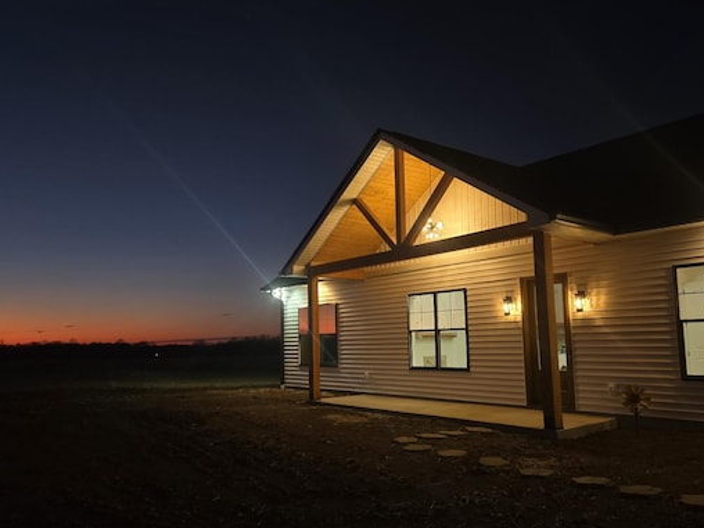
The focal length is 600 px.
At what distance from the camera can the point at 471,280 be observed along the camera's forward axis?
1241cm

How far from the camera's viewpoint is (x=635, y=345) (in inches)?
382

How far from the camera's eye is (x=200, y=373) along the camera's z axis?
1102 inches

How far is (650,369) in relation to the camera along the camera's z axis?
31.2ft

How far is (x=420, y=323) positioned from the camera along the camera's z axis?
13.6 meters

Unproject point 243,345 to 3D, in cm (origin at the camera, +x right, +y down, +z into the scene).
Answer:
(-1327, 997, 7276)

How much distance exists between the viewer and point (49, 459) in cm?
764

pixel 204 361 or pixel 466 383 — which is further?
pixel 204 361

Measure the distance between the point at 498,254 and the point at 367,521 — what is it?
769 centimetres

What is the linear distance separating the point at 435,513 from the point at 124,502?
2896 millimetres

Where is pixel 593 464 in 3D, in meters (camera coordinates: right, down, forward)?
(2.79, 2.33, 7.07)

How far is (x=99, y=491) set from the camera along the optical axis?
5986 millimetres

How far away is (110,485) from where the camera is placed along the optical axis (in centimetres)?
621

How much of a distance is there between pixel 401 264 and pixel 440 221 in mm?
1508

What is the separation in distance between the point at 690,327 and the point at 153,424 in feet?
34.3

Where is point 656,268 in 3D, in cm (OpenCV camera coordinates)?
(466, 7, 950)

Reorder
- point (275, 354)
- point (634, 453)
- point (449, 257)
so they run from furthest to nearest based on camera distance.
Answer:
point (275, 354)
point (449, 257)
point (634, 453)

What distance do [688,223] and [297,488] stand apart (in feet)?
21.4

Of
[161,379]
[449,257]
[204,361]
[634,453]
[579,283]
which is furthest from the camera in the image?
[204,361]

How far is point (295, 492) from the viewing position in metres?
5.90

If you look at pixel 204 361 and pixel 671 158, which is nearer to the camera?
pixel 671 158

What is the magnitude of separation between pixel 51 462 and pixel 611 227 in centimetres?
864
